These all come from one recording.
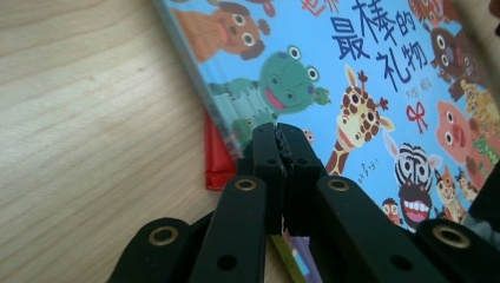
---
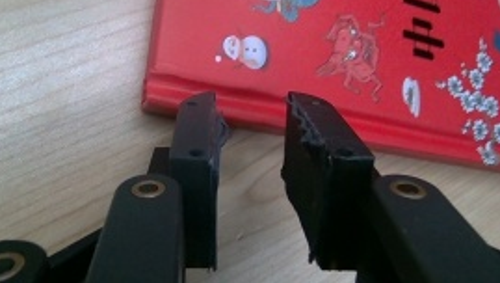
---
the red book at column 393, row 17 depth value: 13 centimetres.
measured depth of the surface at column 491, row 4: 16 centimetres.
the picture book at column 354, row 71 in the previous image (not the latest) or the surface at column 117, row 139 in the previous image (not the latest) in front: The surface at column 117, row 139 in the previous image (not the latest).
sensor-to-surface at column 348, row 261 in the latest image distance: 8 centimetres.
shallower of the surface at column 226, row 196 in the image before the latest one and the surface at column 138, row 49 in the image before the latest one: The surface at column 226, row 196 in the image before the latest one.
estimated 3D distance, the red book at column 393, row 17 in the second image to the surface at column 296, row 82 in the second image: 5 centimetres.
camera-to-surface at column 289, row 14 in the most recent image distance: 10 centimetres.
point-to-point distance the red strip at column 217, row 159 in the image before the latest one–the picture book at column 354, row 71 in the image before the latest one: 11 centimetres.
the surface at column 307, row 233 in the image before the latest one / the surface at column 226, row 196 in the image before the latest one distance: 3 centimetres.
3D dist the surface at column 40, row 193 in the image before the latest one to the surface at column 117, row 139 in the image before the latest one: 3 centimetres.
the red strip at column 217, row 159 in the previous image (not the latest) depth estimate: 11 centimetres.
